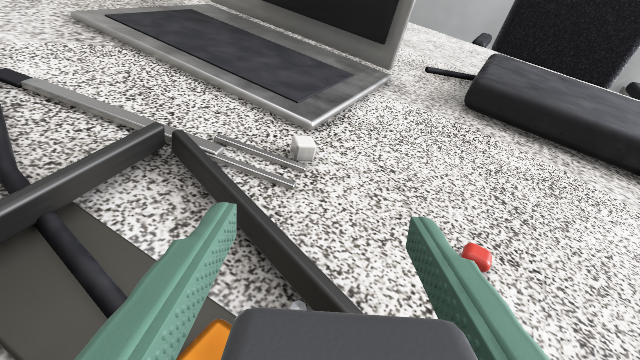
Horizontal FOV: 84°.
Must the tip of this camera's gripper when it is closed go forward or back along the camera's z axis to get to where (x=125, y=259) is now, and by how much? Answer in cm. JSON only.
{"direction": "forward", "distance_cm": 5.6}

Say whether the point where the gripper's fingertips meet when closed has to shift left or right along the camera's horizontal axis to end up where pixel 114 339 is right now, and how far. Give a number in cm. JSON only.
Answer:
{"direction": "left", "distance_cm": 4.8}

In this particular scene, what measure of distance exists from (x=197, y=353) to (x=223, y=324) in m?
0.018

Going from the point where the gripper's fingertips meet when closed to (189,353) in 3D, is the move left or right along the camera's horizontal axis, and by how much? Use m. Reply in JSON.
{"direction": "left", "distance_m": 0.062}

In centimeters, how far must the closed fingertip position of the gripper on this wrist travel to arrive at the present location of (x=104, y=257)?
14.9

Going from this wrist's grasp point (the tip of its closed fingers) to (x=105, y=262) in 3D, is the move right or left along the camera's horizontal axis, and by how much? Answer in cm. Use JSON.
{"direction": "left", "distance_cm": 13.4}

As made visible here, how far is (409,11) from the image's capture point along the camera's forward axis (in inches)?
23.02

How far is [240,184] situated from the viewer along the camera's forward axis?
0.316 meters

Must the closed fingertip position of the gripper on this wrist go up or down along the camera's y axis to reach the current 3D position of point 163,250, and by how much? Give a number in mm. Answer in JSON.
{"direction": "down", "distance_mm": 26}

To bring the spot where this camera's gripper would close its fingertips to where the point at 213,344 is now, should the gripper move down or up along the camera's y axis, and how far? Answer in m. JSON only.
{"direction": "down", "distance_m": 0.058}

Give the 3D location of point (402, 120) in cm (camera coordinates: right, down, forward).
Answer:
(12.0, -8.7, 51.7)

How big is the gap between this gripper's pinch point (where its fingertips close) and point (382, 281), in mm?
118

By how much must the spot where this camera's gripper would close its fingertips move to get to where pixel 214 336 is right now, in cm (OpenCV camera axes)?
(-5.3, 5.5, 0.7)

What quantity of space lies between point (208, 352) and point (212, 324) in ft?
0.049

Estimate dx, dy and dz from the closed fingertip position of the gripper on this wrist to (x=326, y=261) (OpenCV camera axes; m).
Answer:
(0.004, 0.040, 0.099)

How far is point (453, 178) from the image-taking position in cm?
41.2

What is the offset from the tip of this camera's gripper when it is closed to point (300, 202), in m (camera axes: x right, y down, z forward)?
(-0.019, -0.002, 0.148)

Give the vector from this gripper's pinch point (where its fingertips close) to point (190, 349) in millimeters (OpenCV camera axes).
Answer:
(-62, 58, 0)

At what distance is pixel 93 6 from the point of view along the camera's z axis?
2.032 ft
